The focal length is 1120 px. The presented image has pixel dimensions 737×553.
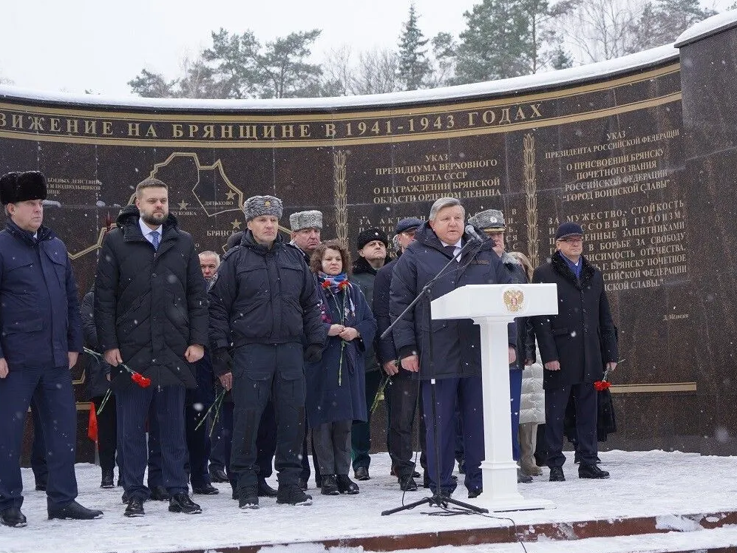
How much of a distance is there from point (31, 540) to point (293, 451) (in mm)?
1987

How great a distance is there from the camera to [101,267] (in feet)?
22.7

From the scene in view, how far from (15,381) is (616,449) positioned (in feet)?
21.3

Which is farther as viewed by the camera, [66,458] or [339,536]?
[66,458]

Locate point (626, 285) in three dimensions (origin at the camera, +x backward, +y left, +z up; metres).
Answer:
(-11.15, -2.59, -0.09)

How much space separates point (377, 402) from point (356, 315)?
133 centimetres

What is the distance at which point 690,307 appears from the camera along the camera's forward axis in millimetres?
10175

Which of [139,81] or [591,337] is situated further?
[139,81]

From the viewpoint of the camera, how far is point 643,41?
3561 centimetres

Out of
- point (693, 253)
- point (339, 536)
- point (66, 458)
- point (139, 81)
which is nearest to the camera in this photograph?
point (339, 536)

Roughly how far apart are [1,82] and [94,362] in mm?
29642

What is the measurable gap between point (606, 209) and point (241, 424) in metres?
5.55

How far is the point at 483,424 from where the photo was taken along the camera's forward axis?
6.81 m

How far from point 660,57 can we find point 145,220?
592 cm

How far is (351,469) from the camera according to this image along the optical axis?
976 centimetres

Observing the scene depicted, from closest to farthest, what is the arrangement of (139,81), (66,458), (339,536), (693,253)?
(339,536), (66,458), (693,253), (139,81)

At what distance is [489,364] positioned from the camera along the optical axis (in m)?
6.31

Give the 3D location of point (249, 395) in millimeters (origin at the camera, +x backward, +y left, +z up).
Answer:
(-7088, 749, -752)

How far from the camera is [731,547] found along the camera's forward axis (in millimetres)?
5271

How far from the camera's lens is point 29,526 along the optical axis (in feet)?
20.7

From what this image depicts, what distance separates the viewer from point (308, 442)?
40.6ft

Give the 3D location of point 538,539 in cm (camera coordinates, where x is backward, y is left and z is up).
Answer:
(-553, -84, -130)

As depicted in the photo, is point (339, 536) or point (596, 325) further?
point (596, 325)
